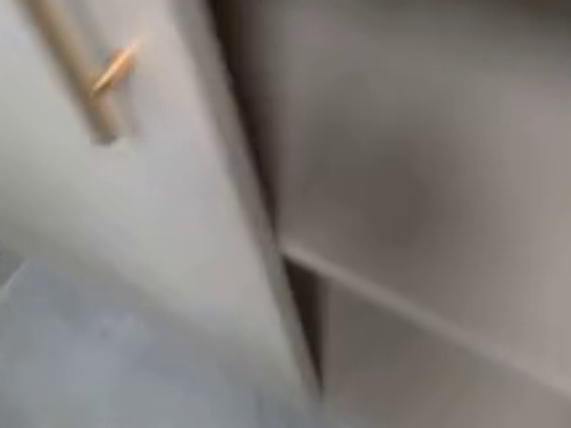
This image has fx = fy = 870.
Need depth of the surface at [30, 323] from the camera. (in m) 1.035 metres
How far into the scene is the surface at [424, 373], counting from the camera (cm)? 78.4 centimetres
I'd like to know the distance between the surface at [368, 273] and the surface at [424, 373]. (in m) 0.272 metres
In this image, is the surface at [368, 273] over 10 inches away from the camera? yes
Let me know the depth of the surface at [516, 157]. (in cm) 54.8 centimetres
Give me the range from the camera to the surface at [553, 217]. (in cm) 53.0 centimetres
